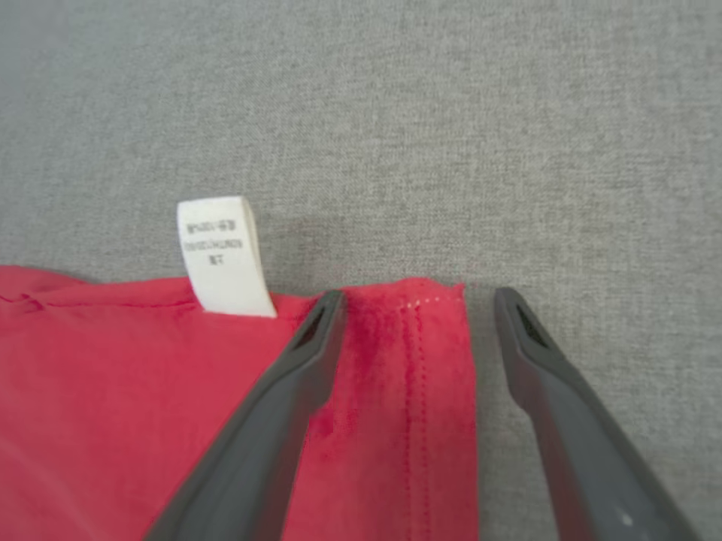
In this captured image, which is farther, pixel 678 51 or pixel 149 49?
pixel 149 49

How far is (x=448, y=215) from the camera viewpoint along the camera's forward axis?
11.3 cm

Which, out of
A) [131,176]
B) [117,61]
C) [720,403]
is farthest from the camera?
[117,61]

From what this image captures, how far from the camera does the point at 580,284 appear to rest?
9.7cm

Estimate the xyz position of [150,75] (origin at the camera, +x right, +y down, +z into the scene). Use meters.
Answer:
(-0.096, -0.089, 0.177)

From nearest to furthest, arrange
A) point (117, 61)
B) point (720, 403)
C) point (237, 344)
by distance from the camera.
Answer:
1. point (720, 403)
2. point (237, 344)
3. point (117, 61)

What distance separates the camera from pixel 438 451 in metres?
0.10

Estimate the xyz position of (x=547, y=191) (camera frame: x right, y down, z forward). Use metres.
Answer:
(0.055, -0.023, 0.104)

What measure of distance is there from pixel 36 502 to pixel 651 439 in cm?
21.8

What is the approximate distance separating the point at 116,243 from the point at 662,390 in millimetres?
197

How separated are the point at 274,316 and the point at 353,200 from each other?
0.04 meters

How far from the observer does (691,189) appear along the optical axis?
0.298ft

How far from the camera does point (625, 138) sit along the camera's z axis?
0.10 metres

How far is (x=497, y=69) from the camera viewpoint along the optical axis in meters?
0.12

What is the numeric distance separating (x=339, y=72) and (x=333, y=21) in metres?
0.03

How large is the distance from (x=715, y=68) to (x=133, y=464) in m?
0.23

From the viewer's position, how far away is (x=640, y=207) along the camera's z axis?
0.311 ft

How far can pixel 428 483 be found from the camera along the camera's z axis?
0.332ft

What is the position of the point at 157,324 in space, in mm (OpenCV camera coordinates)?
(-73, 20, 143)

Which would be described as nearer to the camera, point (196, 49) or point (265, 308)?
point (265, 308)

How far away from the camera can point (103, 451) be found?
0.14 metres

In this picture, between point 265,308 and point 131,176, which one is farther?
point 131,176
